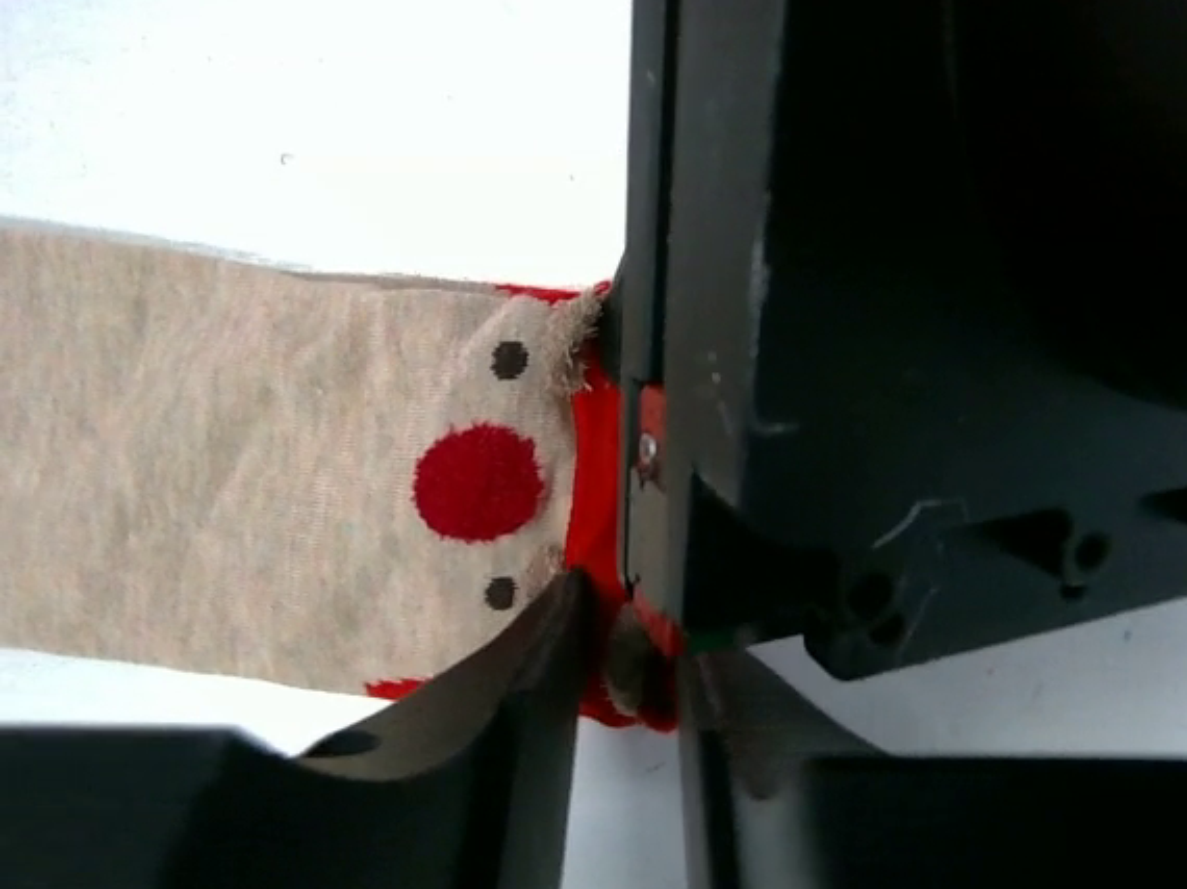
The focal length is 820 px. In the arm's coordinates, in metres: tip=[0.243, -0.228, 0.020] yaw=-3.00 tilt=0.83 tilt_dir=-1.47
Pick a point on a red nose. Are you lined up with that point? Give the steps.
Red nose: at (480, 488)
Where the gripper would land, going straight down: (631, 580)
Offset right in the image ≈ -0.028 m
Offset up in the image ≈ 0.019 m
Image right, in the arm's axes = (cos(yaw), sin(yaw)) = (cos(-3.00), sin(-3.00)) = (-0.990, -0.141)
Image up, in the arm's axes = (-sin(yaw), cos(yaw)) = (0.141, -0.990)
Move = offset right · image right + offset up · image up = -0.028 · (-0.990, -0.141) + 0.019 · (0.141, -0.990) = (0.030, -0.015) m
Target = tip + move = (0.243, -0.228) + (0.030, -0.015) = (0.273, -0.243) m
Length of the move = √(0.030² + (-0.015)²) = 0.034 m
Lined up (within 0.02 m)? 0.034 ≥ 0.02, so no
